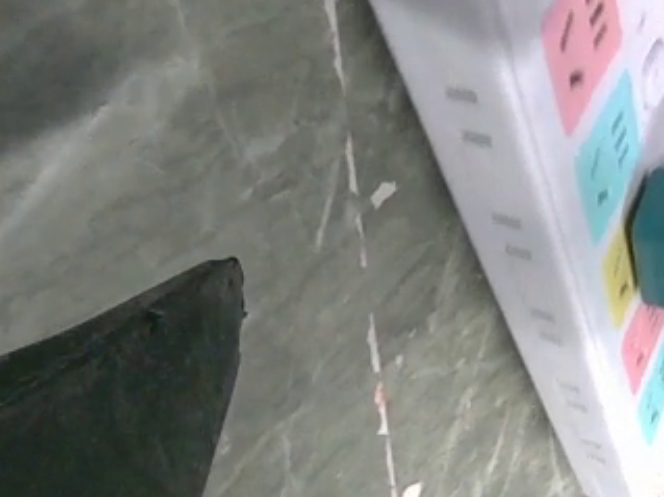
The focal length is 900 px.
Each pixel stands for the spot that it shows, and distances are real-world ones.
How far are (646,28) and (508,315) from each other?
93mm

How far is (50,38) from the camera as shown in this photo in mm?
170

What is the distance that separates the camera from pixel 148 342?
0.12 m

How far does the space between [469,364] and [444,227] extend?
2.46 inches

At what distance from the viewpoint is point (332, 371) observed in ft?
0.85

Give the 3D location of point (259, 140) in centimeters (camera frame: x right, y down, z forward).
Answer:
(-1.5, -2.4, 20.8)

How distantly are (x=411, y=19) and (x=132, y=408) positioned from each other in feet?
0.32

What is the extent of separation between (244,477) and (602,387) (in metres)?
0.10

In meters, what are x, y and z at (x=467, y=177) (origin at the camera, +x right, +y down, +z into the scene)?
(0.032, -0.017, 0.213)

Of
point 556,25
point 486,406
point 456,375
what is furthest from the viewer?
point 486,406

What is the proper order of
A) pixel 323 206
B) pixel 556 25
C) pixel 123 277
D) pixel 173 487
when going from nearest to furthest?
pixel 173 487, pixel 556 25, pixel 123 277, pixel 323 206

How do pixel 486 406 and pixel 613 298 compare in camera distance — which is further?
pixel 486 406

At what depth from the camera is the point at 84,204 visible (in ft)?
0.62

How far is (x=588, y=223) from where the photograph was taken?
0.21m

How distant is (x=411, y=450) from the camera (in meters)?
0.30

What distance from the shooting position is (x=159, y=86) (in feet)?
0.61

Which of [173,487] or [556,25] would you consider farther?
[556,25]

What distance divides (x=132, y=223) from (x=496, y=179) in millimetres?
78

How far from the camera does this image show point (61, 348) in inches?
4.51

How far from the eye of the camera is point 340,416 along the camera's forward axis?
10.64 inches

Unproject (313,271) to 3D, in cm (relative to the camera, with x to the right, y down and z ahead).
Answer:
(-0.4, 0.6, 23.8)

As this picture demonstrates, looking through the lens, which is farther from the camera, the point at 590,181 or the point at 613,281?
the point at 613,281

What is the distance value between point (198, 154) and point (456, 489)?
0.615ft
